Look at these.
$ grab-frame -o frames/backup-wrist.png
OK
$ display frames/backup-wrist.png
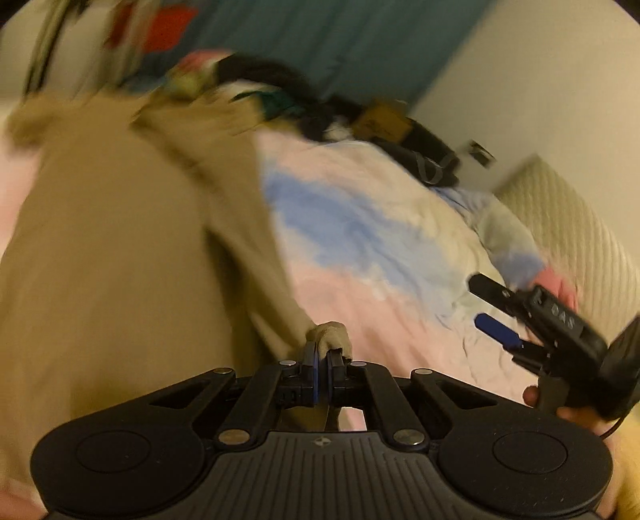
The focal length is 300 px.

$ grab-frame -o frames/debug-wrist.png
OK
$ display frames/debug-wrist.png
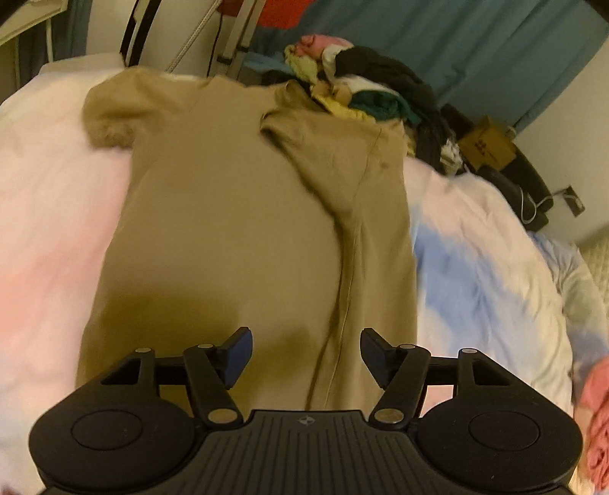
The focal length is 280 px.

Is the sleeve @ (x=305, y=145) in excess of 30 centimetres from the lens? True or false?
True.
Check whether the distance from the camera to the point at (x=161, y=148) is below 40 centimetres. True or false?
True.
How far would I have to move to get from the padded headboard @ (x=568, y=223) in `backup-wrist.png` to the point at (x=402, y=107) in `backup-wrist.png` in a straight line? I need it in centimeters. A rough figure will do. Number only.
111
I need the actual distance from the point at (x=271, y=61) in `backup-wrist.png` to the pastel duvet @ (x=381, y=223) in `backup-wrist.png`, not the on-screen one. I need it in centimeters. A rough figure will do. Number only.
92
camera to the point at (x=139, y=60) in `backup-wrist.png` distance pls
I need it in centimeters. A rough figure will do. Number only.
89
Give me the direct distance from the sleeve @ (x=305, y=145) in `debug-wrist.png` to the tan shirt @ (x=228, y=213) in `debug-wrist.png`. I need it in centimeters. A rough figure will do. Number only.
17
